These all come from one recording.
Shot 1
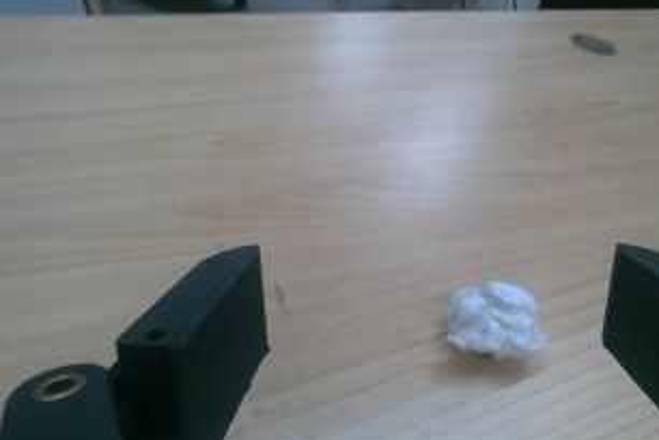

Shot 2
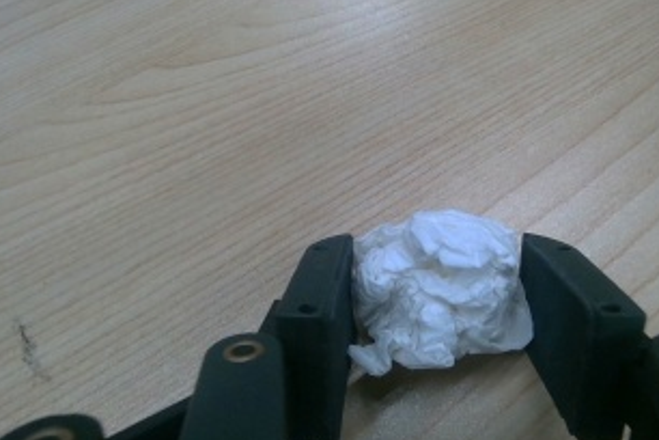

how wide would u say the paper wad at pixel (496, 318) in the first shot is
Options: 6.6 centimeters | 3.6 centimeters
3.6 centimeters
